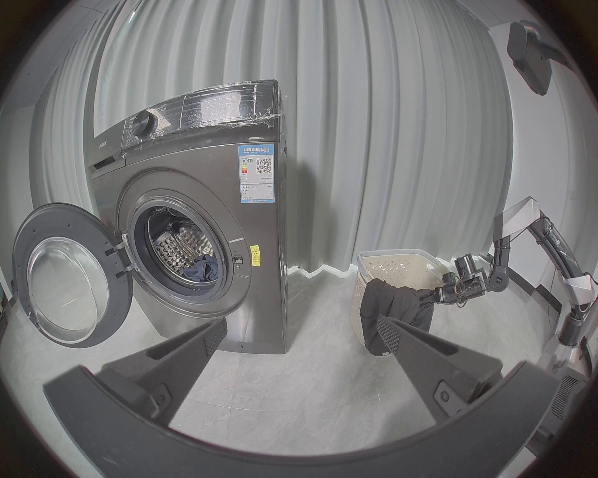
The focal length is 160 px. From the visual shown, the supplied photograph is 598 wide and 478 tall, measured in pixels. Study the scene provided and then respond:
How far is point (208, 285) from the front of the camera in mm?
475

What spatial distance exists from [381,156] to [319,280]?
84.3 centimetres

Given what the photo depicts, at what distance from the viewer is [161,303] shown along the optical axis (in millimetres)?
431

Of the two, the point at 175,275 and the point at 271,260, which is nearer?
the point at 271,260

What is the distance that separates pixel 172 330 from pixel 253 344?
35.1cm

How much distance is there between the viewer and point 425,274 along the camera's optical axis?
2.092ft

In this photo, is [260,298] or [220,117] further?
[260,298]

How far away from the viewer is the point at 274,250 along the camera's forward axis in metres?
0.357

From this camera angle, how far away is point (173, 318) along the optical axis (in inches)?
18.38

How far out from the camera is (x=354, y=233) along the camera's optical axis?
3.179 feet

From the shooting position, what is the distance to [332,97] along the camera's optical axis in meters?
0.670

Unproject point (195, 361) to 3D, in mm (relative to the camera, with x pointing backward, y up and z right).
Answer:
(-59, -60, -51)

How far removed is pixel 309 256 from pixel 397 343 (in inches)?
37.53

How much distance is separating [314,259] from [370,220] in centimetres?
43.5

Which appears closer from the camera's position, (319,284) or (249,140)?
(249,140)

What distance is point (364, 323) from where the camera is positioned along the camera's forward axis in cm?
51.6

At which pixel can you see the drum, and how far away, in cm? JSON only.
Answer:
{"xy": [177, 240], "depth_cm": 64.7}

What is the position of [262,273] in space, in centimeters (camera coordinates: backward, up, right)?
(-38.2, -8.5, -8.8)
